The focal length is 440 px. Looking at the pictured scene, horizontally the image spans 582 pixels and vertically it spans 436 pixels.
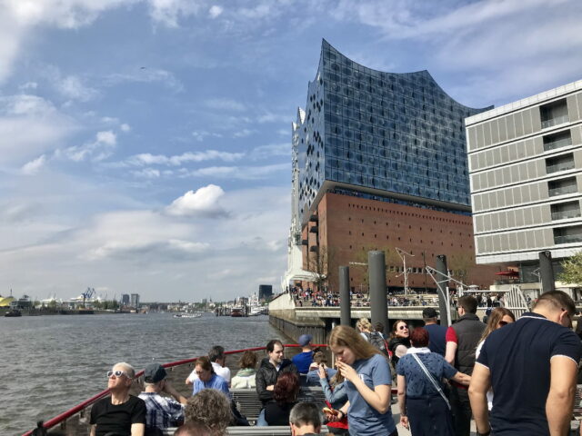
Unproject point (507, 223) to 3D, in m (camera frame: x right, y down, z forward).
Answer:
(25.78, 0.70, 52.56)

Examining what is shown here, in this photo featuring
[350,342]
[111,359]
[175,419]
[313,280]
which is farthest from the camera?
[313,280]

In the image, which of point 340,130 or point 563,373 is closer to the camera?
point 563,373

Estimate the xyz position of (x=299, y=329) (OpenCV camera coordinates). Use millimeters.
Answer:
(978, 12617, 50094)

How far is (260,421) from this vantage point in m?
4.86

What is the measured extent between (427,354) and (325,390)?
115 centimetres

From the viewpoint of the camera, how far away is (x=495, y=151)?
2154 inches

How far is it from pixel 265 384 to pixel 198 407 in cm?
286

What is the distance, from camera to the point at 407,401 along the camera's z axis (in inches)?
177

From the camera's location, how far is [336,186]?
79.9 metres

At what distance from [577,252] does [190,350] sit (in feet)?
118

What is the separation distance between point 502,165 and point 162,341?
44392 mm

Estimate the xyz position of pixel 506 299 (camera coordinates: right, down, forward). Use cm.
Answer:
(1032, 389, 2112)

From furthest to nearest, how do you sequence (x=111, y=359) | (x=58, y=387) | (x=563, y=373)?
1. (x=111, y=359)
2. (x=58, y=387)
3. (x=563, y=373)

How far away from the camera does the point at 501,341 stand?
10.9ft

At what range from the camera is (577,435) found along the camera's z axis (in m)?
4.99

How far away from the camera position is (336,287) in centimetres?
7612

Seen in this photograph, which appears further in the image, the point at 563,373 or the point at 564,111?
the point at 564,111

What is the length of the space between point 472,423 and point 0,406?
17024 mm

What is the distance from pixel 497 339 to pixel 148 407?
3.51 m

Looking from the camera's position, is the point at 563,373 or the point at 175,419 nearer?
the point at 563,373

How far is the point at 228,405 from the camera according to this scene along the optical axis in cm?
334

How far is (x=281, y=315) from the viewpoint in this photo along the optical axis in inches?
2945
